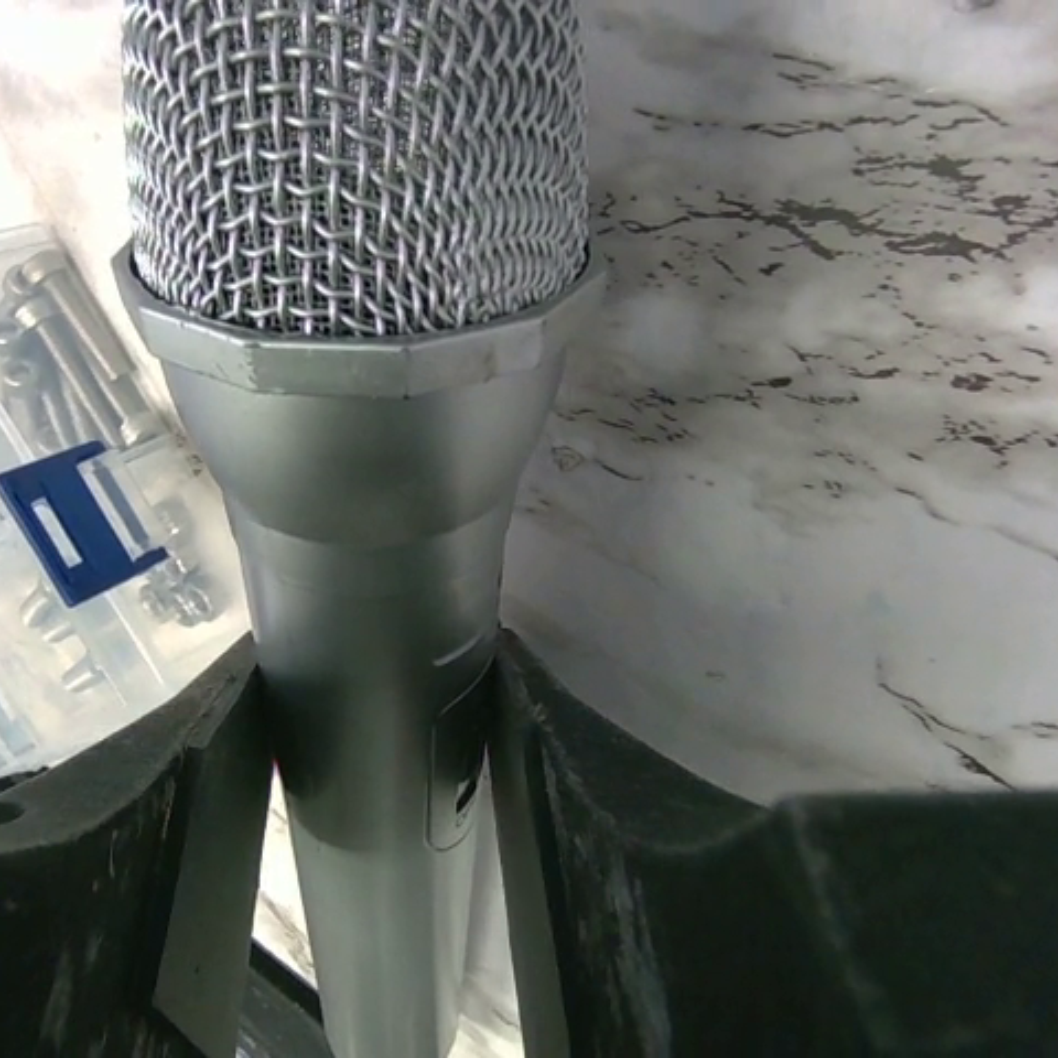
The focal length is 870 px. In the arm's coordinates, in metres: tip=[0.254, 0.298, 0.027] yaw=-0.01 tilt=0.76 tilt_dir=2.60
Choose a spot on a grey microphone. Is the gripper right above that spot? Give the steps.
Grey microphone: at (360, 285)
Where the gripper would land: (428, 614)
Error right in the image ~ 0.025 m (measured in the arm's xy plane; from this camera angle, the point appears left of the landing spot)
Error up in the image ~ 0.070 m
Image right, in the arm's axes = (cos(yaw), sin(yaw)) = (cos(-0.01), sin(-0.01)) = (1.000, -0.010)
Image up, in the arm's axes = (-sin(yaw), cos(yaw)) = (0.010, 1.000)
Move = error right * image right + error up * image up = 0.025 * (1.000, -0.010) + 0.070 * (0.010, 1.000) = (0.026, 0.070) m
Goal = tip + move = (0.254, 0.298) + (0.026, 0.070) = (0.280, 0.368) m
Length of the move = sqrt(0.026**2 + 0.070**2) = 0.075 m
Lined up (within 0.02 m)? 0.075 >= 0.02, so no
